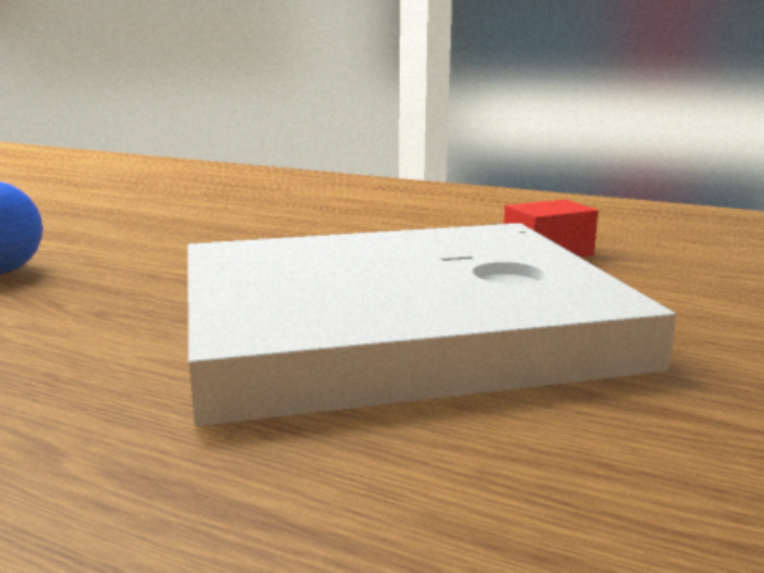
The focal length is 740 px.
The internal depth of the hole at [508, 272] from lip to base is 7 mm.
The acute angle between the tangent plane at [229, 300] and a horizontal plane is 0°.
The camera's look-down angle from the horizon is 19°.
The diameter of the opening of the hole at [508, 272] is 36 mm.
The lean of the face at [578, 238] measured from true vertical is 0°.
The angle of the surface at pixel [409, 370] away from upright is 0°.
